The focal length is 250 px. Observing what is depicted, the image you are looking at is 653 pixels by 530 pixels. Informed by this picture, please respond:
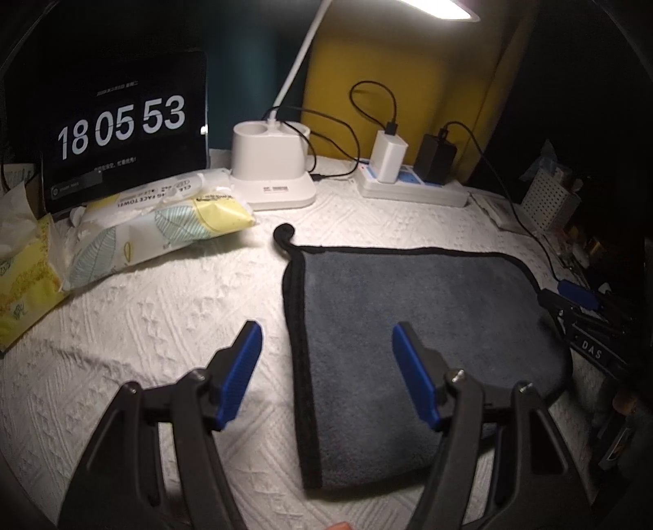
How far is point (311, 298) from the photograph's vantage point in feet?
0.593

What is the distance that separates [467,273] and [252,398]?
9.11 inches

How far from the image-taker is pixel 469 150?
0.350 meters

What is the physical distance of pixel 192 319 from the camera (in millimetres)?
159

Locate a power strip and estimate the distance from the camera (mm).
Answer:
[412,190], 318 mm

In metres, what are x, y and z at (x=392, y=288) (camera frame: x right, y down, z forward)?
(0.057, 0.021, 0.204)

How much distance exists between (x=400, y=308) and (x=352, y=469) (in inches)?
4.96

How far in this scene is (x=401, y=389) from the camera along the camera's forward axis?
138 millimetres

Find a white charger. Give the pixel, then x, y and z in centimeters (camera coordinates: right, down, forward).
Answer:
(390, 157), at (8.0, -12.9, 27.9)

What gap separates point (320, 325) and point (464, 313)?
132 mm

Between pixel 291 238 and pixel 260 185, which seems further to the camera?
pixel 260 185

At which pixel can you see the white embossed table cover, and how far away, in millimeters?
(172,310), 159 millimeters

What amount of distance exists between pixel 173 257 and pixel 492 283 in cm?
31.9

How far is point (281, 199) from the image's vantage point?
10.25 inches

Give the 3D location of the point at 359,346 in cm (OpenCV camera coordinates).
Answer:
(2.3, 5.5, 15.9)

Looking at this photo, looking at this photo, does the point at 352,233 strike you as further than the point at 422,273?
Yes

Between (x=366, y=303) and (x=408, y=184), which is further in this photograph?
(x=408, y=184)

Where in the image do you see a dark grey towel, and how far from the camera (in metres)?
(416, 310), 0.191 metres

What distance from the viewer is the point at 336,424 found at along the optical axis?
0.360ft

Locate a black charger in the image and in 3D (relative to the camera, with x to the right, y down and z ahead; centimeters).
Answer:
(436, 158), at (15.4, -14.5, 30.1)

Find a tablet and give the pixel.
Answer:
(123, 126)

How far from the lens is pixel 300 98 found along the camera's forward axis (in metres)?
0.292

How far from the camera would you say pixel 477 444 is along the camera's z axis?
4.3cm
